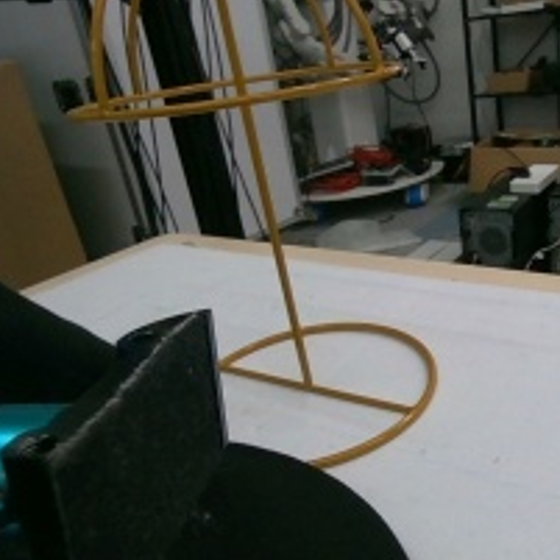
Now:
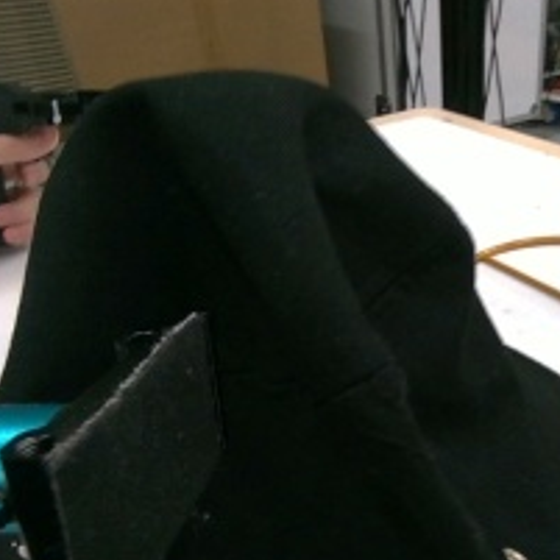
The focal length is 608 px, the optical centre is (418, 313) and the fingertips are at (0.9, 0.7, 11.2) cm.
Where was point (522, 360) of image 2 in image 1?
[251, 452]
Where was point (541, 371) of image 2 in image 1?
[271, 457]
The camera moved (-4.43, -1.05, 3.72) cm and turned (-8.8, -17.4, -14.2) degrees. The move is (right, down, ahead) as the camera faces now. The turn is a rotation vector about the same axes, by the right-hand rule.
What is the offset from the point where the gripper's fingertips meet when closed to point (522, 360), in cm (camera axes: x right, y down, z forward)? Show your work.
In image 1: (251, 452)
Lens distortion: small
Corrected for the turn = (251, 452) rotated by (8.8, 17.4, 14.2) degrees = (424, 333)
Disparity in x = 424 - 522 = -98 px
Pixels from centre = 424 - 418 = 6 px
Depth = (focal length * move right - pixels from centre * move ahead) / disparity = (608 * (-4.43) - 6 * 3.72) / (-98) = (-2693.44 - 22.32) / (-98) = -2715.76 / (-98) = 27.7 cm
Right of the camera = (x - centre x) * depth / focal length = (522 - 418) * 27.7 / 608 = 4.7 cm
Down from the camera = (y - centre y) * depth / focal length = (360 - 313) * 27.7 / 608 = 2.1 cm
Offset = (right, down, depth) - fingertips = (4.7, 2.1, 27.7) - (0.9, 0.7, 11.2) = (3.8, 1.4, 16.5) cm
Would the fingertips close on that exact spot? no
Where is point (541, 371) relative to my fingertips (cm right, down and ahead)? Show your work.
In image 1: (271, 457)
Lens distortion: small
Corrected for the turn = (271, 457) rotated by (8.8, 17.4, 14.2) degrees = (440, 343)
Disparity in x = 440 - 541 = -101 px
Pixels from centre = 440 - 418 = 22 px
Depth = (focal length * move right - pixels from centre * move ahead) / disparity = (608 * (-4.43) - 22 * 3.72) / (-101) = (-2693.44 - 81.84) / (-101) = -2775.28 / (-101) = 27.5 cm
Right of the camera = (x - centre x) * depth / focal length = (541 - 418) * 27.5 / 608 = 5.6 cm
Down from the camera = (y - centre y) * depth / focal length = (371 - 313) * 27.5 / 608 = 2.6 cm
Offset = (right, down, depth) - fingertips = (5.6, 2.6, 27.5) - (0.9, 0.7, 11.2) = (4.7, 1.9, 16.3) cm
Would the fingertips close on that exact spot? no
